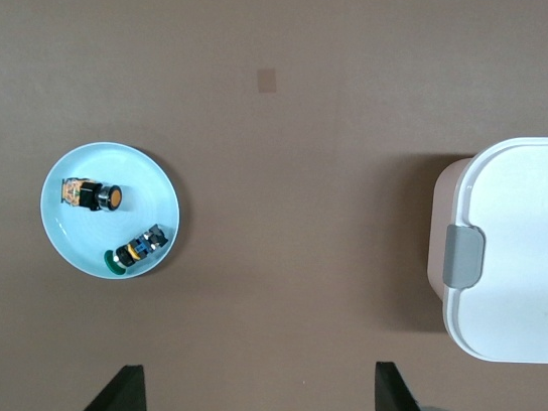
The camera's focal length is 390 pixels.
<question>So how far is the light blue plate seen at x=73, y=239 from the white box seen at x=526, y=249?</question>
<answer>About 56.3 cm.</answer>
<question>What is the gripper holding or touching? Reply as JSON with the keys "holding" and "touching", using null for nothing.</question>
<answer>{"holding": null, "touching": null}</answer>
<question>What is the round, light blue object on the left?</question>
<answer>A plate</answer>
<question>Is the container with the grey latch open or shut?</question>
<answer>The container is shut, with its lid on.</answer>
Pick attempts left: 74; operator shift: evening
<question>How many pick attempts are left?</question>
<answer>74 pick attempts</answer>
